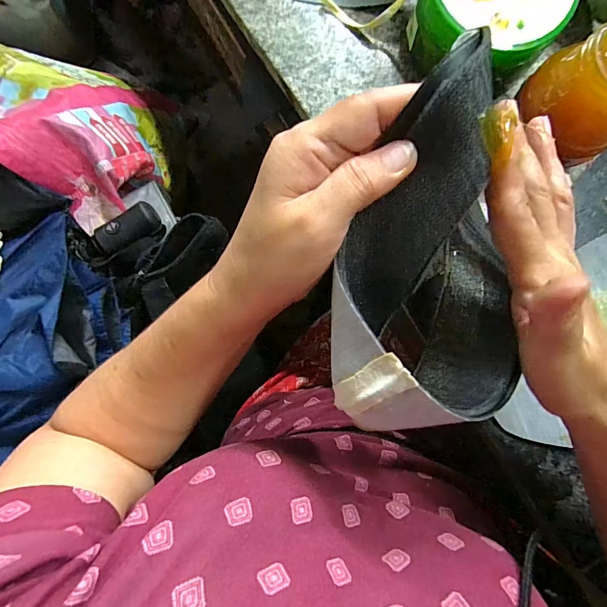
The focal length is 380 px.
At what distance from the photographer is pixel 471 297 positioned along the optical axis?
220 millimetres

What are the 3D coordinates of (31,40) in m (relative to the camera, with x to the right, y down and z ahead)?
(-0.377, -0.365, 0.528)

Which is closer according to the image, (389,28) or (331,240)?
(331,240)

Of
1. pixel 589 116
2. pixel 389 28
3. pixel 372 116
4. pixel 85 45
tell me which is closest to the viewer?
pixel 372 116

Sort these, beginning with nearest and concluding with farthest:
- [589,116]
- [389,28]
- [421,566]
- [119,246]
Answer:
[421,566] < [589,116] < [389,28] < [119,246]

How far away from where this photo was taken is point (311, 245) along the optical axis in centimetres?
16.7

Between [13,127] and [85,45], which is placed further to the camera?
[85,45]

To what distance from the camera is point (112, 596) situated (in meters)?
0.15

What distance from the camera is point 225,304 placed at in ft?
0.66

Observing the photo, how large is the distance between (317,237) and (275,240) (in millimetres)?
19

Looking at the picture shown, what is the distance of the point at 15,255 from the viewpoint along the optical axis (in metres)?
0.38

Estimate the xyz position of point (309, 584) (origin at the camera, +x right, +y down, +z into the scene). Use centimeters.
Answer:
(0.3, 13.2, 17.9)

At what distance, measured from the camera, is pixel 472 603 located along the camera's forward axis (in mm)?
194

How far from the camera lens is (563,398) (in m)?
0.18

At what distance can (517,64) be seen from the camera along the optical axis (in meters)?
0.27

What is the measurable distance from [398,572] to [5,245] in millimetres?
436

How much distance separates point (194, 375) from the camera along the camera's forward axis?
241 mm

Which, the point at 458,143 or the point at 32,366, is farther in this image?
the point at 32,366

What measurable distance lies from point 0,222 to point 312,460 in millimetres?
381

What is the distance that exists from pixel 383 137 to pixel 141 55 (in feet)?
4.13

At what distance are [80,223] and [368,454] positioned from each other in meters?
0.36

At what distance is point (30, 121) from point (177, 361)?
0.976 ft

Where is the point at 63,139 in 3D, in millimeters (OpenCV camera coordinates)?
(-231, -158, 366)
